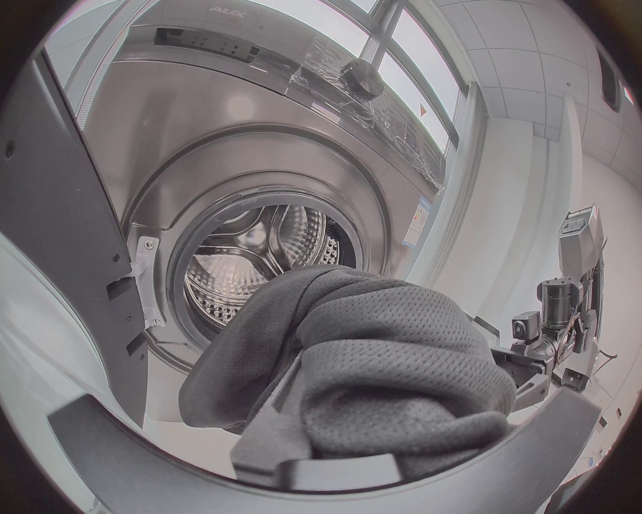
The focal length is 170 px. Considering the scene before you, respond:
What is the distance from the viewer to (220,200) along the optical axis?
0.164 meters

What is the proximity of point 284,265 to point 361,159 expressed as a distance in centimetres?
43.3

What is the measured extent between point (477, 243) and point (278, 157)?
97.31 inches

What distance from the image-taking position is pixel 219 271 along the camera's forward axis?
0.468 m

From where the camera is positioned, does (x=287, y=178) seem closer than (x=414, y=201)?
Yes

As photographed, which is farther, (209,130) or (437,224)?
(437,224)

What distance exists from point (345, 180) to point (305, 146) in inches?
2.91

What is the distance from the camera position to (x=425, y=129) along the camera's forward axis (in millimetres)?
254

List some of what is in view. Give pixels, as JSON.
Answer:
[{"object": "white tiled ceiling", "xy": [529, 61]}]

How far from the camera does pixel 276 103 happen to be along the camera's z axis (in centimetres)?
14.1

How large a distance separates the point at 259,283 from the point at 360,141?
50.0 centimetres

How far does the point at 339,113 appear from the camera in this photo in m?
0.173

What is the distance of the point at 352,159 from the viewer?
0.704 ft

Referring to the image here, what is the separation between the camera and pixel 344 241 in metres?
0.294

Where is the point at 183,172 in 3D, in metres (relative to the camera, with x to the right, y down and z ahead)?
(-0.138, -0.084, 0.134)

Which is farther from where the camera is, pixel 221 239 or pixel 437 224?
pixel 437 224

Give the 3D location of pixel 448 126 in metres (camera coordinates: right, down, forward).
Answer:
(1.345, -1.367, 1.293)

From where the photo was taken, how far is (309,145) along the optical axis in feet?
0.607
